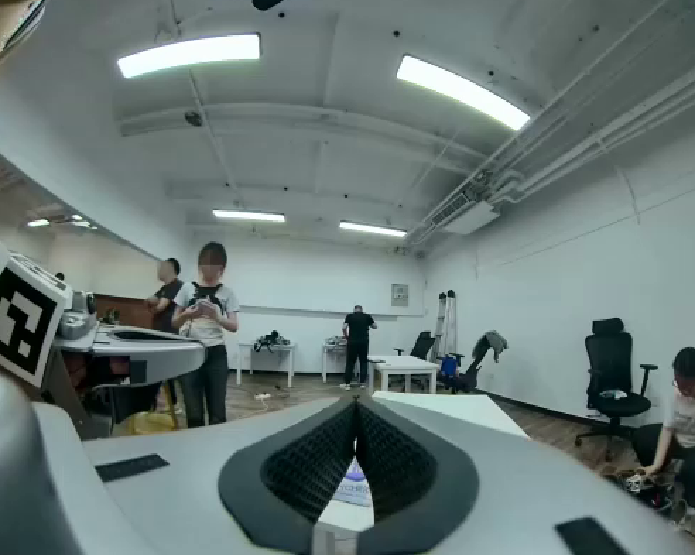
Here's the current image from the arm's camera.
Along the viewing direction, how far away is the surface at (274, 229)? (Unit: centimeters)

Looking through the camera, the surface at (274, 229) is about 444.0 cm away.

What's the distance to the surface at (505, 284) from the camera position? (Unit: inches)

Relative to the camera, the surface at (505, 284) sits at a depth of 111.1 in.

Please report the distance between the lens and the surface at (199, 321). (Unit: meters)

The range from the camera to the surface at (199, 321) is 1.272 m.

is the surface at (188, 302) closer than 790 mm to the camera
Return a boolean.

false

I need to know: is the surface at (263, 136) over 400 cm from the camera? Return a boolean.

false

